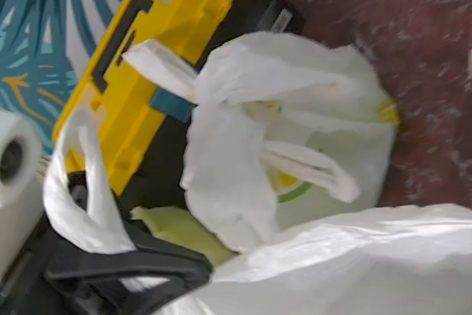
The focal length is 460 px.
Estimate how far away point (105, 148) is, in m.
0.558
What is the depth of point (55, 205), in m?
0.217
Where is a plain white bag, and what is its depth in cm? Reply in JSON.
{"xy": [285, 127], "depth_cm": 44.2}
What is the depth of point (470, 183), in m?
0.438
